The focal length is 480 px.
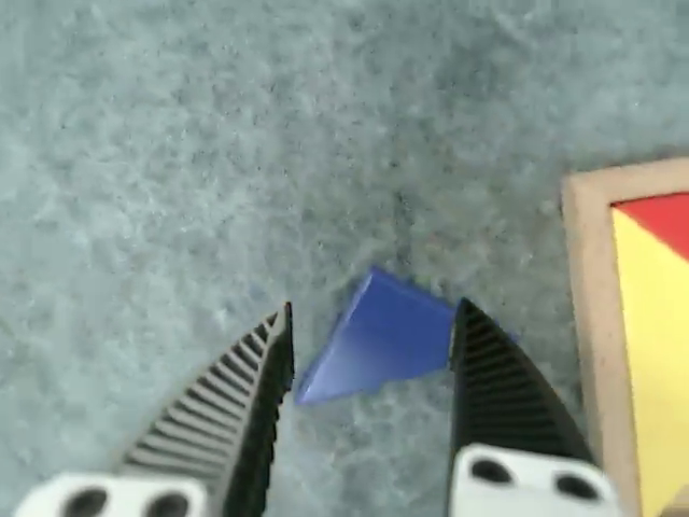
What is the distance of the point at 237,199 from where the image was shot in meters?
0.149

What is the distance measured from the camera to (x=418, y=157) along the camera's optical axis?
148 mm

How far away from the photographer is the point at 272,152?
148mm

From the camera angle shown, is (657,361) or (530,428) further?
(657,361)

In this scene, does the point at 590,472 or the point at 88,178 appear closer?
the point at 590,472

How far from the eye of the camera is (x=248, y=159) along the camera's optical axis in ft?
0.487

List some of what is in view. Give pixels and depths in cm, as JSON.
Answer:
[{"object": "dark blue triangle", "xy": [379, 343], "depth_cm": 14.2}]

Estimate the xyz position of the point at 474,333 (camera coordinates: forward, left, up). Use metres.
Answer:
(0.113, -0.030, -0.018)

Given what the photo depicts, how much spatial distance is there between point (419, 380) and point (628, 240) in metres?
0.073

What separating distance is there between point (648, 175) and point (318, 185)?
9.5 cm

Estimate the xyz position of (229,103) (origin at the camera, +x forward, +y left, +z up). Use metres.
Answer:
(0.148, 0.034, 0.046)

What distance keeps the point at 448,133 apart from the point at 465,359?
73 millimetres

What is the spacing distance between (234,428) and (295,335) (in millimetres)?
65

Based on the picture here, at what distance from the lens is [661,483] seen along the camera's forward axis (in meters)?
0.144

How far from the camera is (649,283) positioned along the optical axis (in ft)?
0.458

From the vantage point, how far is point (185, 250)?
0.150 m

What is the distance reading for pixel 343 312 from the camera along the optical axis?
146 millimetres
